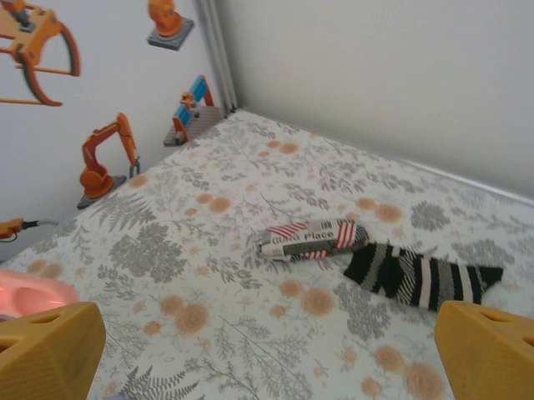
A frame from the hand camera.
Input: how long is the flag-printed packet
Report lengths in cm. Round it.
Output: 16
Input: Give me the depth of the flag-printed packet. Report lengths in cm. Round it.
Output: 47
